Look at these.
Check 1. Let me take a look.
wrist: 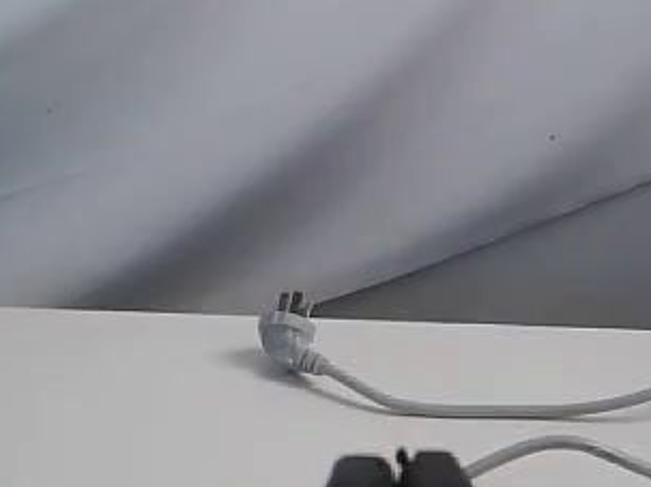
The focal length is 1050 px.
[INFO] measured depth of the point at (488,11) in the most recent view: 938 mm
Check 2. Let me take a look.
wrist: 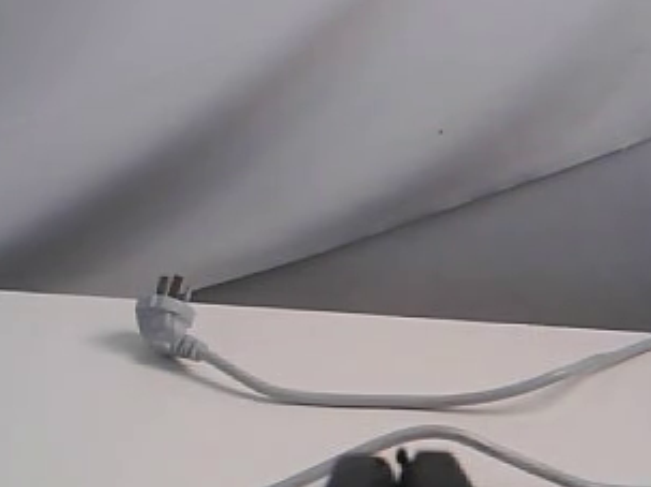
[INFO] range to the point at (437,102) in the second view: 977 mm
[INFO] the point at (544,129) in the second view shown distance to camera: 998 mm
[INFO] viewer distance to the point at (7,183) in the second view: 963 mm
